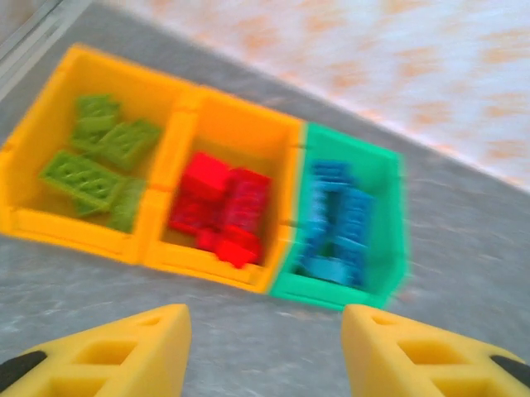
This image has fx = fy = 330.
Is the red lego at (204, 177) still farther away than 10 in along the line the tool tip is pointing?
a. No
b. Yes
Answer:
a.
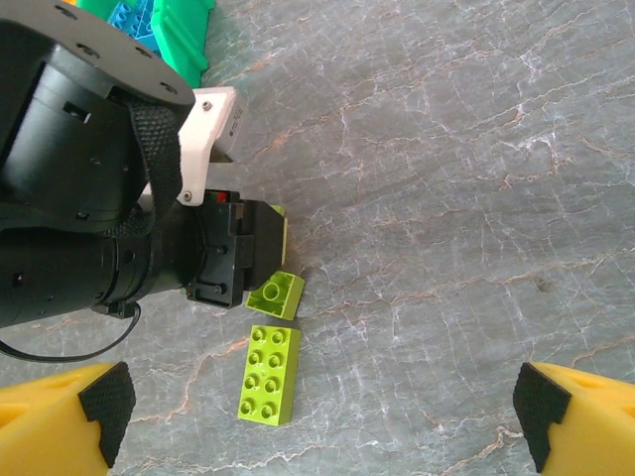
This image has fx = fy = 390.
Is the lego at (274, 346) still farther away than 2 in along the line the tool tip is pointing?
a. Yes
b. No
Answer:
a.
